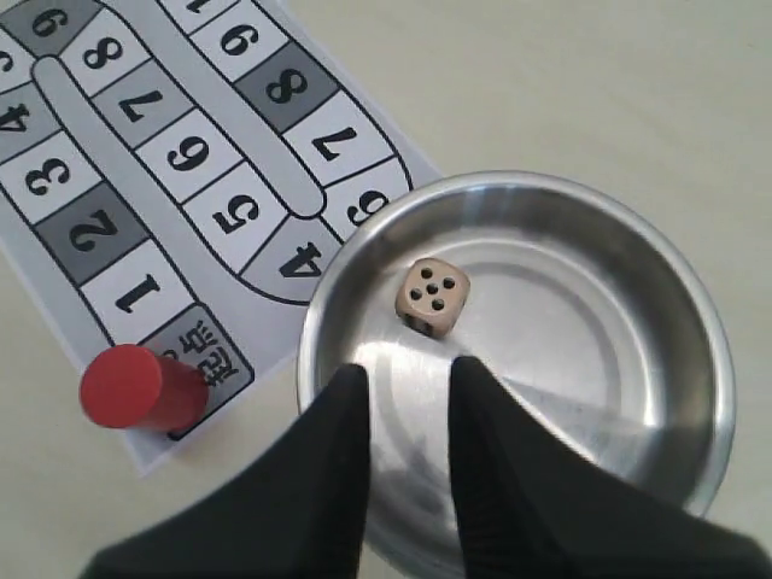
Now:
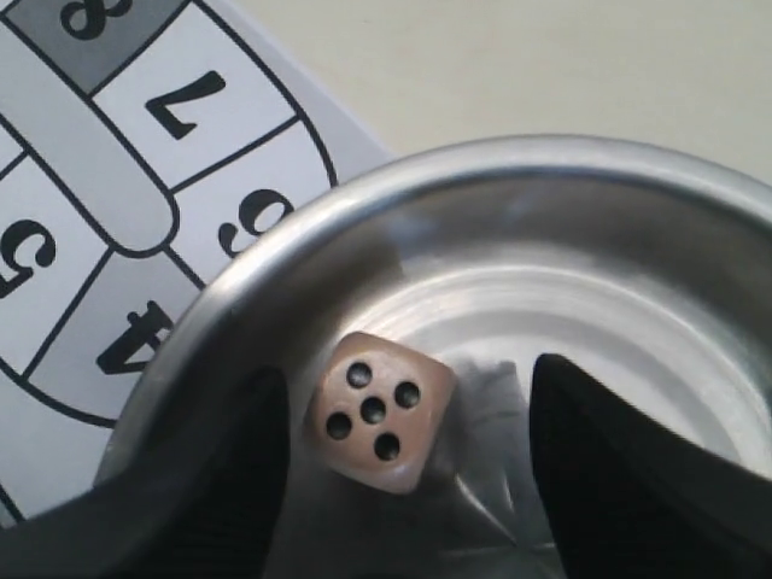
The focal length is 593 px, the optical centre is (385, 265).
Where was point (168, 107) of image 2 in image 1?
[324, 144]
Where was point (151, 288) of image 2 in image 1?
[310, 236]
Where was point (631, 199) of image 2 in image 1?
[557, 205]
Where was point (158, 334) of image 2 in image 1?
[312, 259]
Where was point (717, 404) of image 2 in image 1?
[597, 315]
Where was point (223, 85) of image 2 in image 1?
[355, 135]
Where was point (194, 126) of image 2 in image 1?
[338, 154]
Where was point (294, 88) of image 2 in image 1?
[394, 140]
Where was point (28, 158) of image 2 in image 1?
[245, 163]
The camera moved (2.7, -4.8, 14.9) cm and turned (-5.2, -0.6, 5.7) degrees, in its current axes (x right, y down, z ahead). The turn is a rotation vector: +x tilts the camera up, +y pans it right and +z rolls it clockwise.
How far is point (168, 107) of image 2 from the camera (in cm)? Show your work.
In image 1: (324, 144)
Lens distortion: small
Corrected for the turn = (324, 144) rotated by (5.2, 0.6, -5.7) degrees = (314, 94)
Shift in x = 314 - 168 = 146 px
Pixels from centre = 314 - 385 = -71 px
Depth = (focal length * move right - pixels from centre * move ahead) / shift = (593 * 2.7 - (-71) * 14.9) / 146 = (1601.1 - (-1057.9)) / 146 = 2659 / 146 = 18.2 cm
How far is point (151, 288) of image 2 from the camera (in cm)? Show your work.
In image 1: (310, 236)
Lens distortion: small
Corrected for the turn = (310, 236) rotated by (5.2, 0.6, -5.7) degrees = (311, 189)
Shift in x = 311 - 151 = 160 px
Pixels from centre = 311 - 385 = -74 px
Depth = (focal length * move right - pixels from centre * move ahead) / shift = (593 * 2.7 - (-74) * 14.9) / 160 = (1601.1 - (-1102.6)) / 160 = 2703.7 / 160 = 16.9 cm
